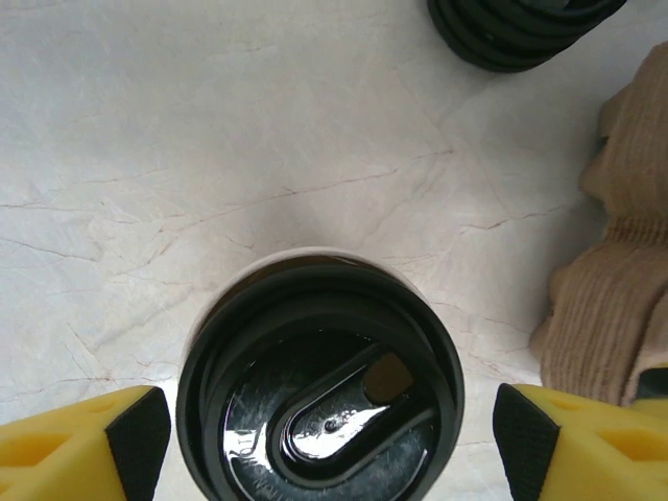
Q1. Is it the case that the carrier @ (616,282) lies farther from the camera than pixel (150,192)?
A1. nope

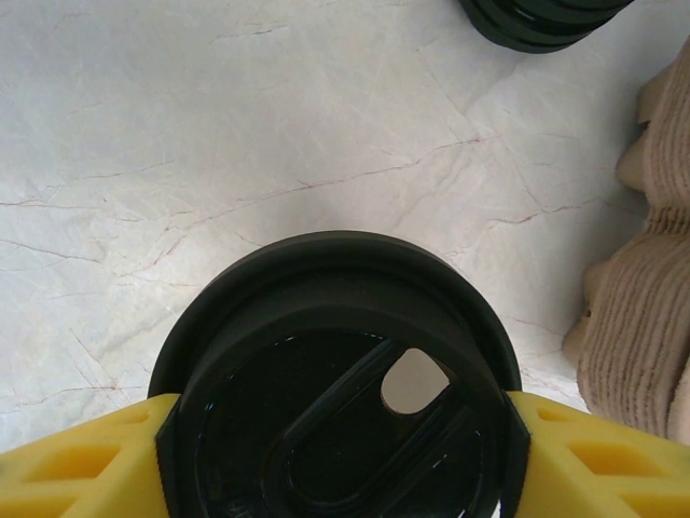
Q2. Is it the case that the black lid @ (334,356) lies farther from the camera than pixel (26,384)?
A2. nope

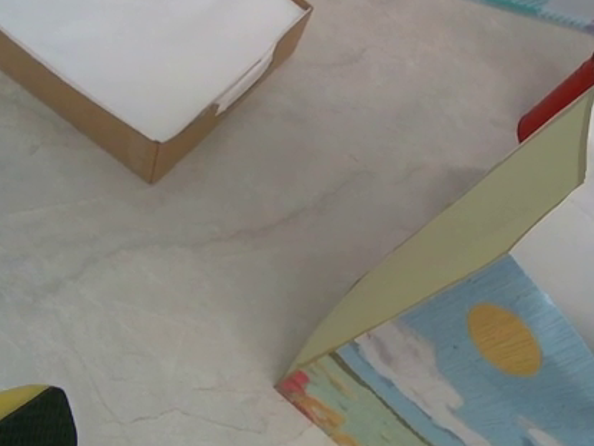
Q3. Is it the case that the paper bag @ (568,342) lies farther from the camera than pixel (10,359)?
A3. nope

